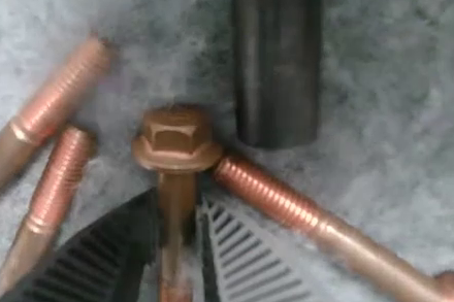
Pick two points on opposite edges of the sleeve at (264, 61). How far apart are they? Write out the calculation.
True size ≈ 1.7 cm
Edge pixels: (233, 61), (320, 61)
Size in pixels = 320 - 233 = 87 px
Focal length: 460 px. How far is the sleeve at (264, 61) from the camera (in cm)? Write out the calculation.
Depth = focal length × true size / size in pixels = 460 × 1.7 / 87 = 9.0 cm
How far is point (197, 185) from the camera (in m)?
0.109
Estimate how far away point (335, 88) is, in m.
0.101
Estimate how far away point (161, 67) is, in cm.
10.5
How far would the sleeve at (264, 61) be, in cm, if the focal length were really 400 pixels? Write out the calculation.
Depth = focal length × true size / size in pixels = 400 × 1.7 / 87 = 7.8 cm
